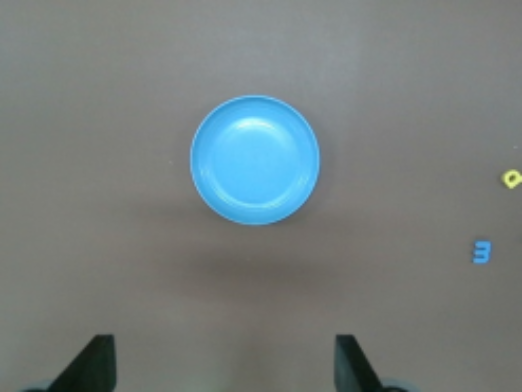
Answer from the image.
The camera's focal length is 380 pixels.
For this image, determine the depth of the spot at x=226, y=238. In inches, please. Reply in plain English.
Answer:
Roughly 24.5 inches from the viewpoint.
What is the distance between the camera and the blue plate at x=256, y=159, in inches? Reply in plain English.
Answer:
I'd estimate 23.1 inches.
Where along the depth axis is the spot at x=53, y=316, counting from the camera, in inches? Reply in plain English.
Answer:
It's roughly 25.8 inches from the lens.
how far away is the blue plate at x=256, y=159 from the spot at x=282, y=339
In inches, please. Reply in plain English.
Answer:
Straight line: 12.6 inches.
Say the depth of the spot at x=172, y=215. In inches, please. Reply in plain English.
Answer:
24.2 inches.
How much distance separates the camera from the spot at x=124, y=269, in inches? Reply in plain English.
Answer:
Close to 25.0 inches.
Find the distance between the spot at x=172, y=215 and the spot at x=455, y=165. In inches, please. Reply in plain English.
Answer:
About 18.1 inches.
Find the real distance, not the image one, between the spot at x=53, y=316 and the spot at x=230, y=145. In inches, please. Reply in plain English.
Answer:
About 17.5 inches, straight-line.
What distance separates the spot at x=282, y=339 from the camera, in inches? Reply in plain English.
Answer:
25.8 inches.
